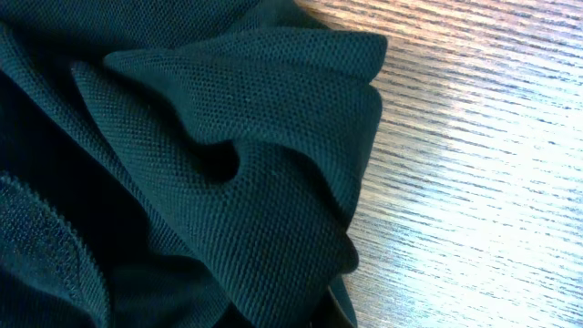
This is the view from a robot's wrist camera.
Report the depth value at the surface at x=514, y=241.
10.1 centimetres
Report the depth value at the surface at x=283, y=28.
7.1 centimetres
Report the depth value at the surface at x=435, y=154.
9.4 centimetres
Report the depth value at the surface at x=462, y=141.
9.1 centimetres
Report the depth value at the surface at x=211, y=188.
7.1 centimetres
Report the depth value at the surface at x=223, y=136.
7.4 centimetres
